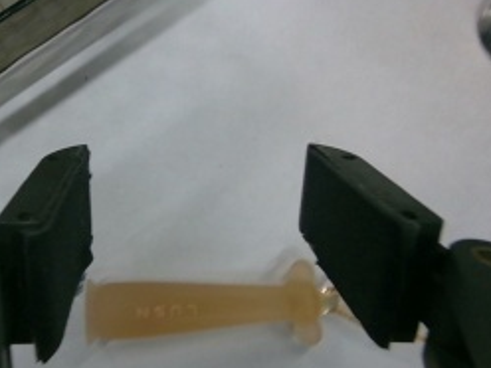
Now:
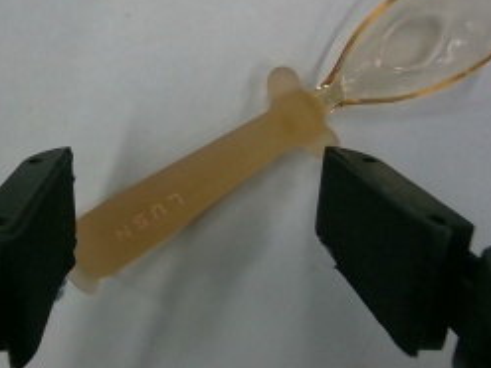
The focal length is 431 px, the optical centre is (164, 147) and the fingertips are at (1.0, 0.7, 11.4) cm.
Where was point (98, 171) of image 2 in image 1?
[138, 254]
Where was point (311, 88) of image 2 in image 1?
[318, 288]
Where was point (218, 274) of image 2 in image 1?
out of view
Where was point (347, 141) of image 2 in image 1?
[324, 341]
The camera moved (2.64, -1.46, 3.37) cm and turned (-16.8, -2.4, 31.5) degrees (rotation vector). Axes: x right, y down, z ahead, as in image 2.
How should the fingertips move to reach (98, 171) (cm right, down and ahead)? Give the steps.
In image 1: (138, 254)
Lens distortion: small
Corrected for the turn = (138, 254) rotated by (16.8, 2.4, -31.5) degrees = (180, 125)
Disparity in x = 180 - 98 = 82 px
Pixels from centre = 180 - 164 = 16 px
Depth = (focal length * move right - pixels from centre * move ahead) / disparity = (431 * 2.64 - 16 * 3.37) / 82 = (1137.84 - 53.92) / 82 = 1083.92 / 82 = 13.2 cm
Right of the camera = (x - centre x) * depth / focal length = (98 - 164) * 13.2 / 431 = -2.0 cm
Down from the camera = (y - centre y) * depth / focal length = (171 - 147) * 13.2 / 431 = 0.7 cm
From the fingertips = (right, down, depth) - fingertips = (-2.0, 0.7, 13.2) - (1.0, 0.7, 11.4) = (-3.0, 0.0, 1.8) cm
Between the fingers? no
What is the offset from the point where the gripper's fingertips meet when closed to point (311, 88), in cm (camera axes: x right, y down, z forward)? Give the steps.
In image 1: (318, 288)
Lens distortion: small
Corrected for the turn = (318, 288) rotated by (16.8, 2.4, -31.5) degrees = (352, 60)
Disparity in x = 352 - 311 = 41 px
Pixels from centre = 352 - 164 = 188 px
Depth = (focal length * move right - pixels from centre * move ahead) / disparity = (431 * 2.64 - 188 * 3.37) / 41 = (1137.84 - 633.56) / 41 = 504.28 / 41 = 12.3 cm
Right of the camera = (x - centre x) * depth / focal length = (311 - 164) * 12.3 / 431 = 4.2 cm
Down from the camera = (y - centre y) * depth / focal length = (88 - 147) * 12.3 / 431 = -1.7 cm
From the fingertips = (right, down, depth) - fingertips = (4.2, -1.7, 12.3) - (1.0, 0.7, 11.4) = (3.2, -2.4, 0.9) cm
Between the fingers? no
